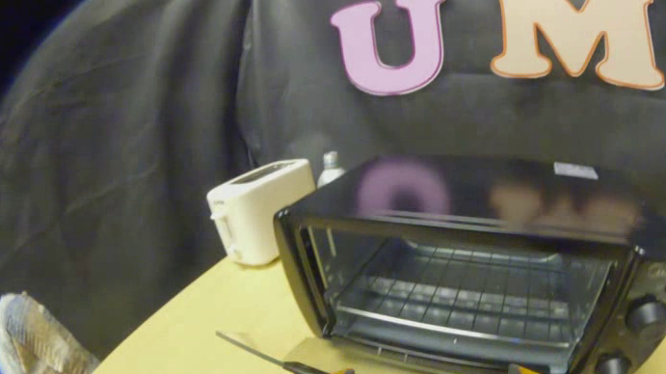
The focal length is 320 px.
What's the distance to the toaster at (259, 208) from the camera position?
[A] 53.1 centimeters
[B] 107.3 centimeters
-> [A]
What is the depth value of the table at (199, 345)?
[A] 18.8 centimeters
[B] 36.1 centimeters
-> [B]
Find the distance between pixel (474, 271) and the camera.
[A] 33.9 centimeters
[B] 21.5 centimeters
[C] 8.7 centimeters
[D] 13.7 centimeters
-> [A]
